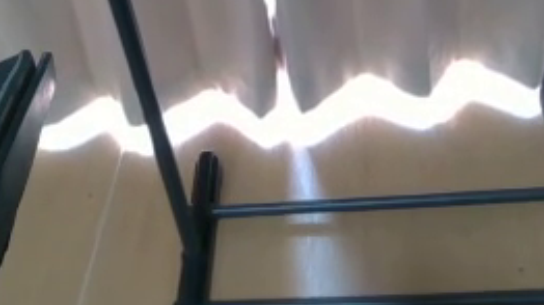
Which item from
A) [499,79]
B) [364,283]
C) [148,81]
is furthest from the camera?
[499,79]

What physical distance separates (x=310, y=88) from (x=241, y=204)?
218 millimetres

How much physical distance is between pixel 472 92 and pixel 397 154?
170mm

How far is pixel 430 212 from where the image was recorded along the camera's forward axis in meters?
0.943

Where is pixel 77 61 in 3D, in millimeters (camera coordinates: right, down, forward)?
(-319, -151, 1075)

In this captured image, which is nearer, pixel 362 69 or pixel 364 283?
pixel 364 283

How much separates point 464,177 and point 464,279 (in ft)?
0.559

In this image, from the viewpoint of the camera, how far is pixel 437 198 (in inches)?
37.32

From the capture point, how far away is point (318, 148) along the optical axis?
105.6 cm

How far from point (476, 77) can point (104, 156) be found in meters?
0.608

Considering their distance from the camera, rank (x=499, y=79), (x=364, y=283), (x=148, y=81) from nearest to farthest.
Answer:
1. (x=148, y=81)
2. (x=364, y=283)
3. (x=499, y=79)

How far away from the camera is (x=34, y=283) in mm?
927

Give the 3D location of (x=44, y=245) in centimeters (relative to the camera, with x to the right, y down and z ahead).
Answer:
(-33.1, 13.5, 97.1)

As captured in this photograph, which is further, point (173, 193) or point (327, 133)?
point (327, 133)

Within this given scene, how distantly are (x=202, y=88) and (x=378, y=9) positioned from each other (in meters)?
0.323

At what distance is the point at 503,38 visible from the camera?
101.0cm

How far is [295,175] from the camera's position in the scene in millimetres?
1024

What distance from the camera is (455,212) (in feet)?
3.073

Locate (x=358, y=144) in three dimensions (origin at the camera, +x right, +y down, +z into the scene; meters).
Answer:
(0.132, -0.015, 1.049)

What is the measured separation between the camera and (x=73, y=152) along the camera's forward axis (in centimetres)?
109.5

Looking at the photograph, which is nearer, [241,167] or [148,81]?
[148,81]

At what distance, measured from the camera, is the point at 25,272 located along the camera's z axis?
37.19 inches

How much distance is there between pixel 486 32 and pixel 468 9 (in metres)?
0.052
